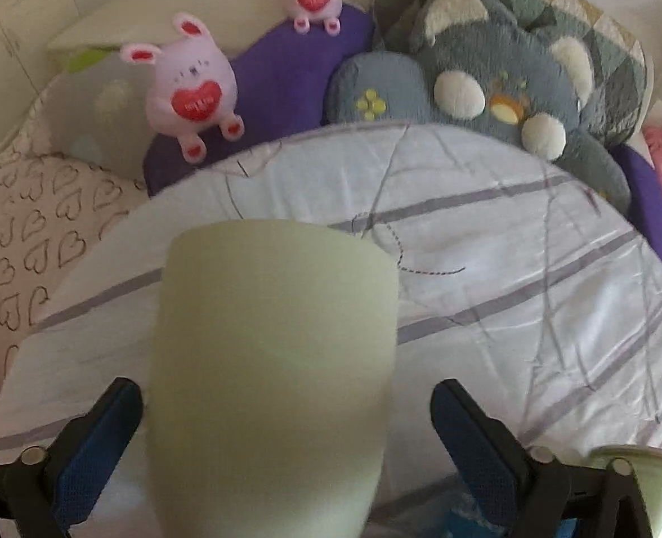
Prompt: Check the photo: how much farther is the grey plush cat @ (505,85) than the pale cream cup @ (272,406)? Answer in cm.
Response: 43.6 cm

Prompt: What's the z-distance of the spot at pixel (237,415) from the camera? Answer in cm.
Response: 7.4 cm

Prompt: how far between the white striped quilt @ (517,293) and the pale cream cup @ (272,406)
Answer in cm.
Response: 14.6 cm

